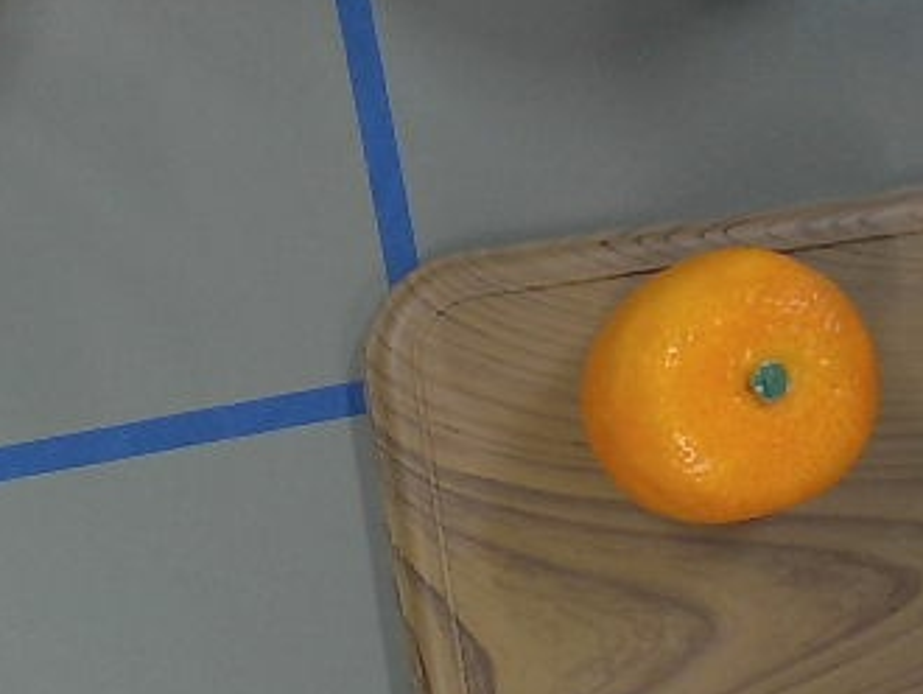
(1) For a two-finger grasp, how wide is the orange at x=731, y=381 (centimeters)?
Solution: About 7.3 cm across.
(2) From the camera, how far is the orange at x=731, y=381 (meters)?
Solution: 0.318 m from the camera.
